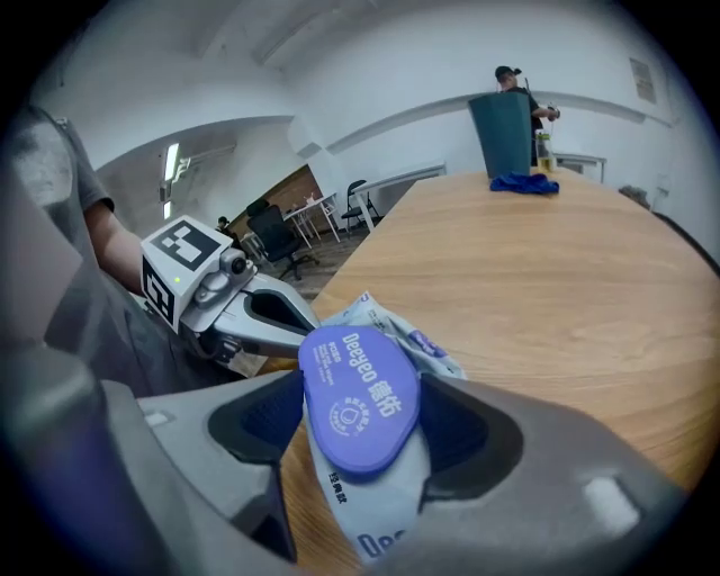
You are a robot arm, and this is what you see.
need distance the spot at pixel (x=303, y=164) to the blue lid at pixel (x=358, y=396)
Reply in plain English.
The real-world distance between the spot at pixel (x=303, y=164) and the blue lid at pixel (x=358, y=396) is approximately 3430 mm.
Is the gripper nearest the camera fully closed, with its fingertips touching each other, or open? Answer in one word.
Open
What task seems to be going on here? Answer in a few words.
Handling a pack of wipes with grippers
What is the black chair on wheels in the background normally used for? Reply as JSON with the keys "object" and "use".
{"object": "office chair", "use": "sitting"}
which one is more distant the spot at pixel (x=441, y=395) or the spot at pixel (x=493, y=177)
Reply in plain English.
Ranking the spot at pixel (x=441, y=395) and the spot at pixel (x=493, y=177) by depth, the farther comes out as the spot at pixel (x=493, y=177).
